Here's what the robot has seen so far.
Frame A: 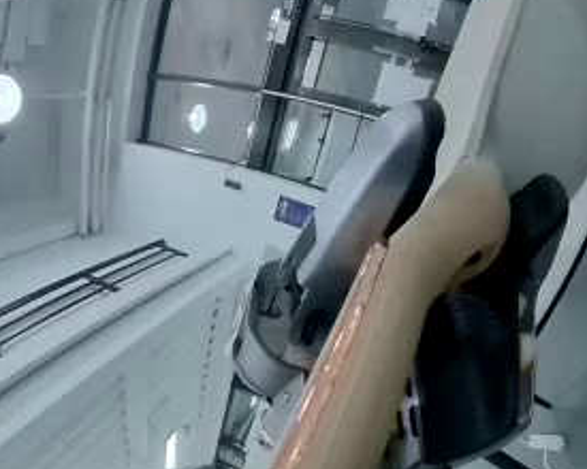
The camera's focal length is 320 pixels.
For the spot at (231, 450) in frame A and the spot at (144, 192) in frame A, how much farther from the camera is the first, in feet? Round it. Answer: 3 feet
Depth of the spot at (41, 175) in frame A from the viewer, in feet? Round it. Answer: 11 feet
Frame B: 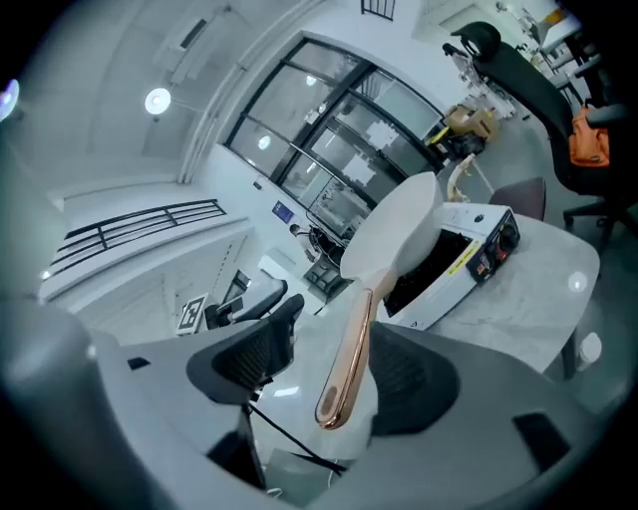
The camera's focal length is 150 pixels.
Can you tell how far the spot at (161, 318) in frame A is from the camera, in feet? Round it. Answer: 7 feet
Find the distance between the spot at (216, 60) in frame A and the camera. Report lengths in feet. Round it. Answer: 11 feet
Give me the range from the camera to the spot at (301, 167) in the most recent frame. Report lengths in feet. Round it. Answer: 8 feet
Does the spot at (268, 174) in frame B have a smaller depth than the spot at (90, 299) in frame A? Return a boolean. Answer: False
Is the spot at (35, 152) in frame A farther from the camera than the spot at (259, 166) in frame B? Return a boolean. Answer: True
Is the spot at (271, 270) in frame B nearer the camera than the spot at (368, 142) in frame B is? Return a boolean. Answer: False
